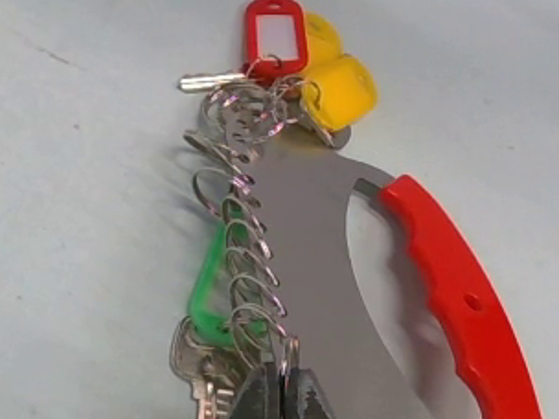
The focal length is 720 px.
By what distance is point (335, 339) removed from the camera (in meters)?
0.209

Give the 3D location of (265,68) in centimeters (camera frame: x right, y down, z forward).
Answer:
(-0.5, -4.9, 26.3)

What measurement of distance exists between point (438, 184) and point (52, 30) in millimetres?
147

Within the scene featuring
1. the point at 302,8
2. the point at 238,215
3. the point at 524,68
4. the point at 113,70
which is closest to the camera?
the point at 238,215

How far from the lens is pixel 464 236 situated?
0.858 ft

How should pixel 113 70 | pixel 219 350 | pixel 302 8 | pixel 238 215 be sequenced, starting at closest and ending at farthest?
pixel 219 350 → pixel 238 215 → pixel 113 70 → pixel 302 8

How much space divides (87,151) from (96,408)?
3.28 inches

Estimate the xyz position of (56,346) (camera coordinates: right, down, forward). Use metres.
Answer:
(-0.059, 0.036, 0.186)

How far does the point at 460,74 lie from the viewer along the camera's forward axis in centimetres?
31.6

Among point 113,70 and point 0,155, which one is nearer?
point 0,155

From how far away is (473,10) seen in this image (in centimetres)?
34.7

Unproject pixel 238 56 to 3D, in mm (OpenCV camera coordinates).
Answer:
(-15, -56, 274)

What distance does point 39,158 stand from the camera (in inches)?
8.62

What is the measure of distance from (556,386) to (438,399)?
52 millimetres

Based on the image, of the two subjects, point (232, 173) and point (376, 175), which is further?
point (376, 175)

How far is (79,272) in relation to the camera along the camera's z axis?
201 millimetres

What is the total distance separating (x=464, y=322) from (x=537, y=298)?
0.190 feet

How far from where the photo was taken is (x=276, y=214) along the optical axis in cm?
22.9

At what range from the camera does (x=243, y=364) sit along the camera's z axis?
19.6cm

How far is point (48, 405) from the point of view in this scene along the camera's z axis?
0.177 metres

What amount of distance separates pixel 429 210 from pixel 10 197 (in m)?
0.135

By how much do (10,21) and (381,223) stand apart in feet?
0.463
